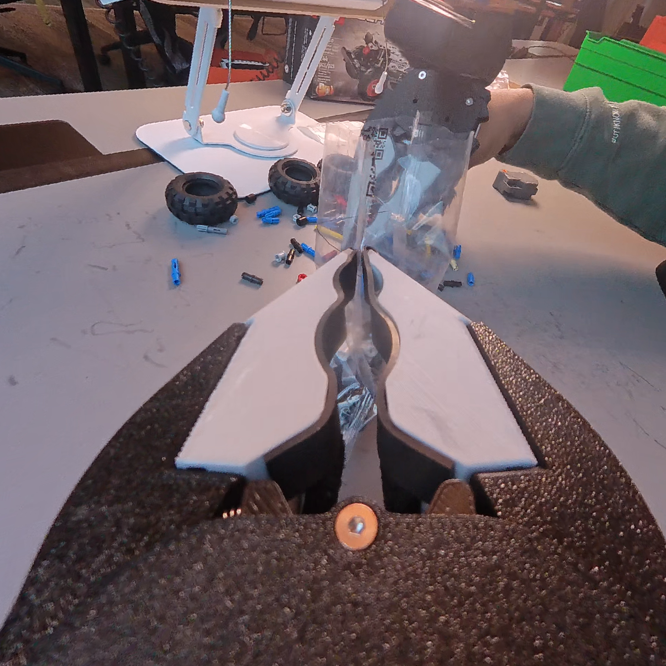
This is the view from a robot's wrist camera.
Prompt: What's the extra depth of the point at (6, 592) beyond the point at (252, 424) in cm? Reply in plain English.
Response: About 8.8 centimetres.

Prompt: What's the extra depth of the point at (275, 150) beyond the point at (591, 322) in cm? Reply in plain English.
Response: About 9.1 centimetres.

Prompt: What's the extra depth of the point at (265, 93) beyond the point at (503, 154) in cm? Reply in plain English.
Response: About 22.2 centimetres.

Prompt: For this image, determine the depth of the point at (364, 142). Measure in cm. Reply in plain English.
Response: I'd estimate 13.7 centimetres.

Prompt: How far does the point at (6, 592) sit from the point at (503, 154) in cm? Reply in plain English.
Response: Straight line: 41.6 centimetres.

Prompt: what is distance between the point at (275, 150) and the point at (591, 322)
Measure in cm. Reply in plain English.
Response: My estimate is 37.3 centimetres.

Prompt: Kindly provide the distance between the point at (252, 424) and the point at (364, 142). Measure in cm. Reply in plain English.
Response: ~11.5 centimetres

